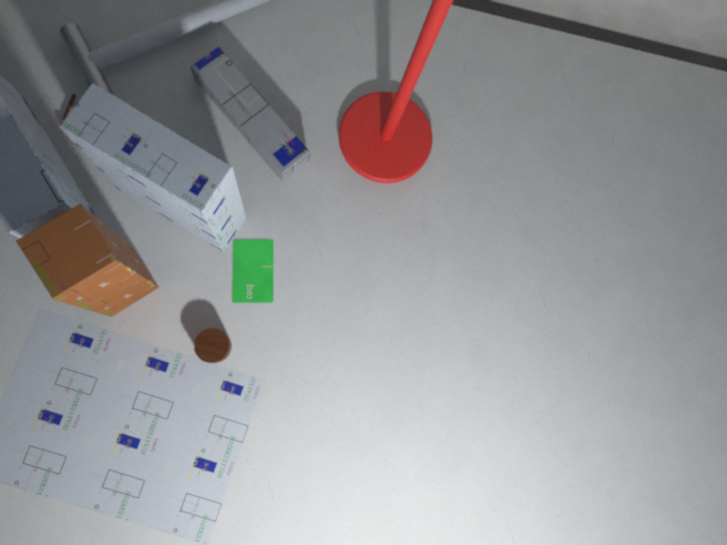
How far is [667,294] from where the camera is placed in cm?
88.7

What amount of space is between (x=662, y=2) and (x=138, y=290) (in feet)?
2.699

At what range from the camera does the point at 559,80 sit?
92.1cm

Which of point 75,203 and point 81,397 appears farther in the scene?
point 81,397

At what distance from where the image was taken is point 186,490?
0.767 meters

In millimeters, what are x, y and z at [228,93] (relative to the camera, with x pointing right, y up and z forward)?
(-178, 237, 814)

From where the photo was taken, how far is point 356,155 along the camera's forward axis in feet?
2.785

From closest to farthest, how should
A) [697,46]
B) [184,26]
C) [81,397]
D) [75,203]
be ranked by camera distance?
[75,203] → [81,397] → [184,26] → [697,46]

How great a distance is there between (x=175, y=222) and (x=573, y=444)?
61.0 cm

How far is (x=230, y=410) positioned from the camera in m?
0.789

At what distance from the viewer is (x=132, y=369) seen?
0.782 meters

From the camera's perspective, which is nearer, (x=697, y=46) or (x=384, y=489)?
(x=384, y=489)

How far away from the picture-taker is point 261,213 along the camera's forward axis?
834 mm

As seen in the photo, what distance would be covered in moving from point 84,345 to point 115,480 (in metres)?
0.173

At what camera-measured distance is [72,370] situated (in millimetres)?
773

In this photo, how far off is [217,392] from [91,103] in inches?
14.89

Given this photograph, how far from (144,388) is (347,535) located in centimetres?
31.9

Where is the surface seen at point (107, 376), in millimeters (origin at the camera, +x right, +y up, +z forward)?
(-323, -131, 777)

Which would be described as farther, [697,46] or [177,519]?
[697,46]

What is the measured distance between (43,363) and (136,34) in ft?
1.470

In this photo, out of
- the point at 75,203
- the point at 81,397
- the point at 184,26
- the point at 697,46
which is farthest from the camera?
the point at 697,46

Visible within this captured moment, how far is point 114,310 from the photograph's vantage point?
0.768 metres

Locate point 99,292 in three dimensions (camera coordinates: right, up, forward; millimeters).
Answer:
(-284, -21, 662)
